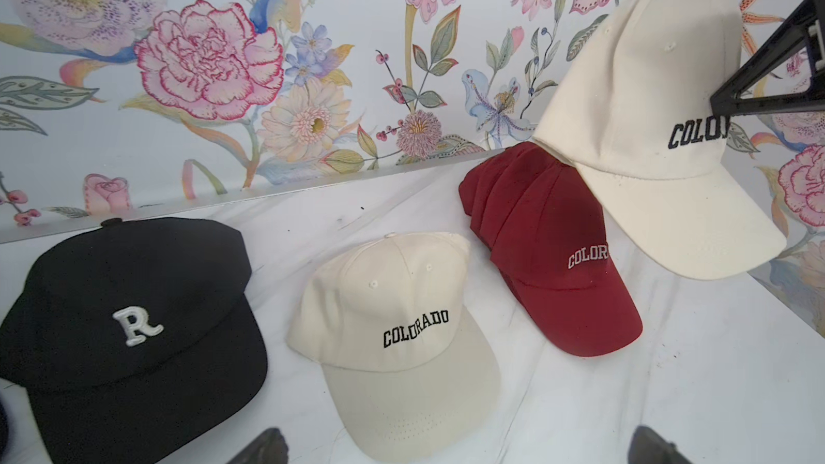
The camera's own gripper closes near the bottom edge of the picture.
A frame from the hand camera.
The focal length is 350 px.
To grasp the dark red caps located at column 548, row 250, the jaws have to slide right.
The fingertips would come level with the dark red caps located at column 548, row 250 after a forward move of 13 inches.
